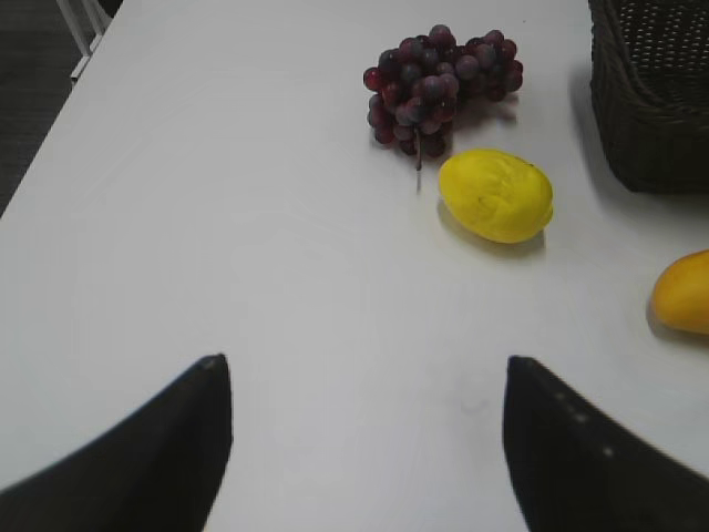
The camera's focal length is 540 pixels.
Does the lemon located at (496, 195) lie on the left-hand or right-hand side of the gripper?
right
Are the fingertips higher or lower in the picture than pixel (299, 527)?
higher
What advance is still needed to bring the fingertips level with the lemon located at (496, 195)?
0.266 metres
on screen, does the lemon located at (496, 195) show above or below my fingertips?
above
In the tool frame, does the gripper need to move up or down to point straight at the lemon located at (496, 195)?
down
